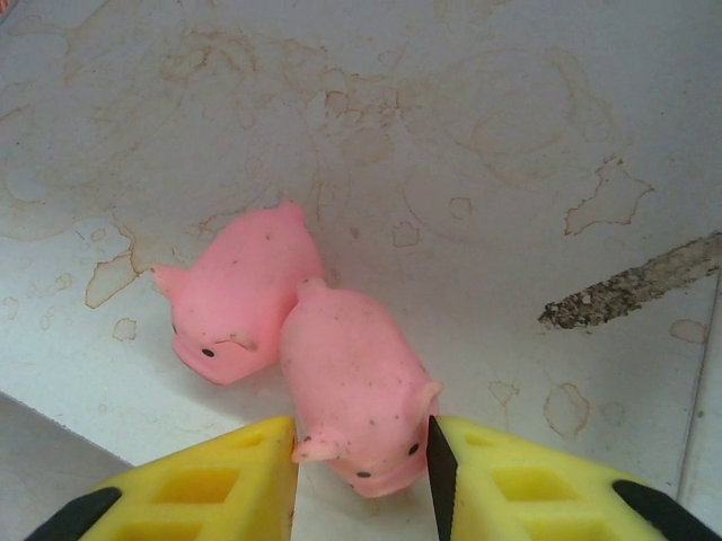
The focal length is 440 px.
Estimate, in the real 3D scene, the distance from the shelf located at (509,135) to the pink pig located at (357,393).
90 mm
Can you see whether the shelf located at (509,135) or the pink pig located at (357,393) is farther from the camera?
The shelf
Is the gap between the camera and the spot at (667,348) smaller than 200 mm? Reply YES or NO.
YES
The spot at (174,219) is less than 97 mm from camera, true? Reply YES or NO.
NO
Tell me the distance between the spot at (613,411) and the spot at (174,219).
137 mm
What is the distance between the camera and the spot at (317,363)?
94 mm
